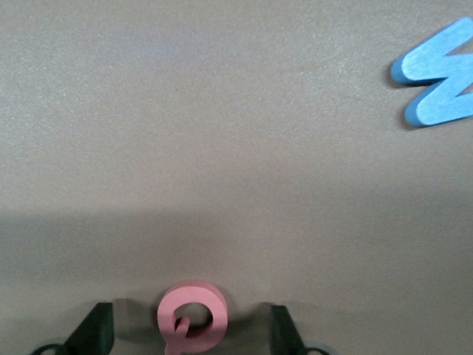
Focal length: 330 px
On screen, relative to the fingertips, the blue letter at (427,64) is higher.
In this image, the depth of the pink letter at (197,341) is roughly 15 cm.
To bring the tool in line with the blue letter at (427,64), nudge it right.
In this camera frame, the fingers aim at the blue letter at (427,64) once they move up.
